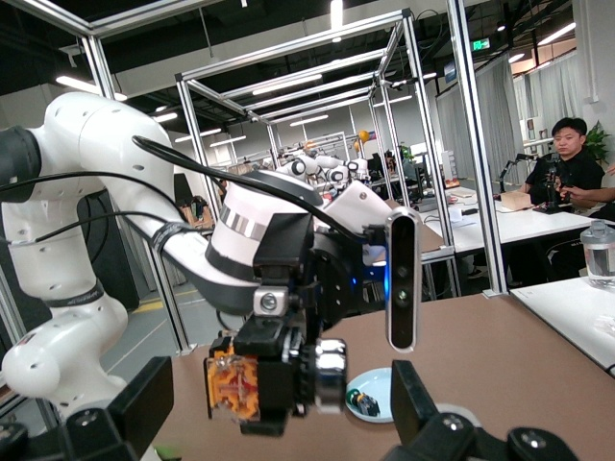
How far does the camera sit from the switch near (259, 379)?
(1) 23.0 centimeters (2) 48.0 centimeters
1
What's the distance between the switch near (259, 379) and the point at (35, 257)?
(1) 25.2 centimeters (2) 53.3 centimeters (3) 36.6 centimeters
2
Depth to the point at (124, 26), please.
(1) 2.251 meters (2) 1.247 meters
2
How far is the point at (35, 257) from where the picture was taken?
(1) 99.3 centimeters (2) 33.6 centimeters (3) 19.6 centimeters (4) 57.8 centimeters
4
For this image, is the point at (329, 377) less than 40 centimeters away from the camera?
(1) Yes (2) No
1
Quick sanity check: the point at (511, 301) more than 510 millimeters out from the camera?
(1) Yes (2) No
1
